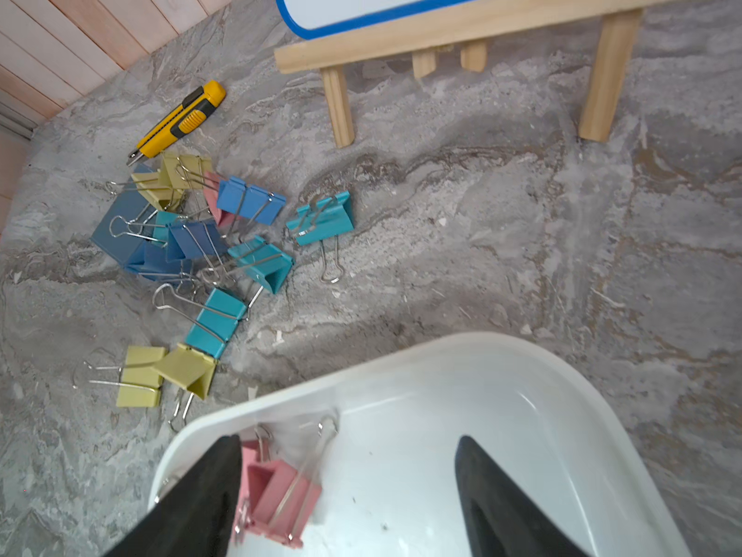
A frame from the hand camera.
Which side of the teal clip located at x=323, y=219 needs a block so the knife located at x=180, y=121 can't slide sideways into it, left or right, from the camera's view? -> left
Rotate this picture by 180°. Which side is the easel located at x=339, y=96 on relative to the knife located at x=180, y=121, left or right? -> left
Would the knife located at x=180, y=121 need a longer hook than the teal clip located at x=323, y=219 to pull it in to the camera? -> yes
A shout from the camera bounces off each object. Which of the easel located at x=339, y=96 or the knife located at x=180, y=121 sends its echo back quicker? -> the easel
